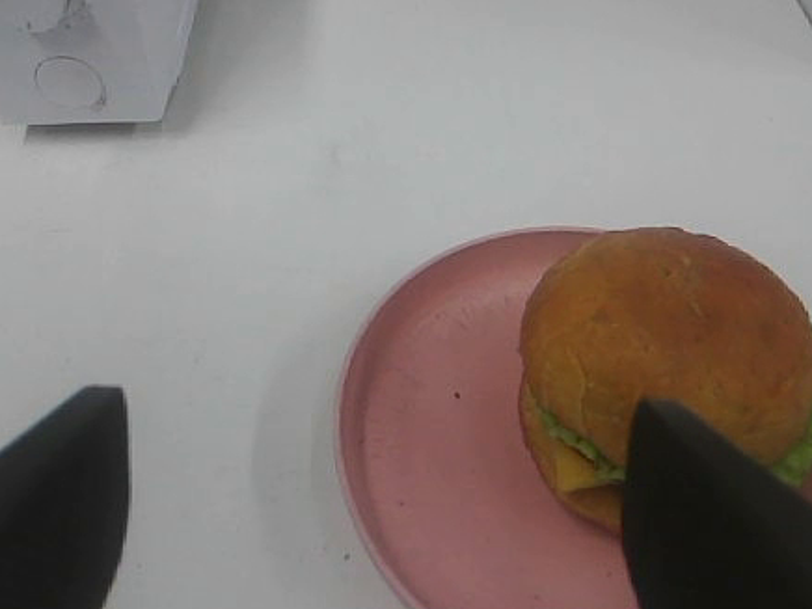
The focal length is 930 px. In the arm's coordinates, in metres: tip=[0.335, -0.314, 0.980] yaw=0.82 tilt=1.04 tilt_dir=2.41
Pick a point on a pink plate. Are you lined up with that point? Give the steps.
Pink plate: pixel (423, 455)
Going straight down, the gripper lands: below the picture
Offset right in the picture ≈ 0.015 m
Offset up in the picture ≈ 0.108 m
Picture right, in the arm's axes = (cos(yaw), sin(yaw)) = (cos(0.82), sin(0.82)) = (0.682, 0.731)
Picture up, in the arm's axes = (-sin(yaw), cos(yaw)) = (-0.731, 0.682)
Move = offset right × picture right + offset up × picture up = 0.015 × (0.682, 0.731) + 0.108 × (-0.731, 0.682) = (-0.069, 0.085) m
New position = tip + move = (0.335, -0.314) + (-0.069, 0.085) = (0.266, -0.229) m
Length of the move = √((-0.069)² + 0.085²) = 0.109 m
Lined up (within 0.02 m)? 0.109 ≥ 0.02, so no
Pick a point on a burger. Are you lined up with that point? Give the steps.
Burger: pixel (665, 334)
Going straight down, the gripper lands: below the picture
Offset right in the picture ≈ 0.079 m
Offset up in the picture ≈ 0.086 m
Picture right, in the arm's axes = (cos(yaw), sin(yaw)) = (cos(0.82), sin(0.82)) = (0.682, 0.731)
Picture up, in the arm's axes = (-sin(yaw), cos(yaw)) = (-0.731, 0.682)
Move = offset right × picture right + offset up × picture up = 0.079 × (0.682, 0.731) + 0.086 × (-0.731, 0.682) = (-0.009, 0.116) m
New position = tip + move = (0.335, -0.314) + (-0.009, 0.116) = (0.326, -0.198) m
Length of the move = √((-0.009)² + 0.116²) = 0.116 m
Lined up (within 0.02 m)? 0.116 ≥ 0.02, so no
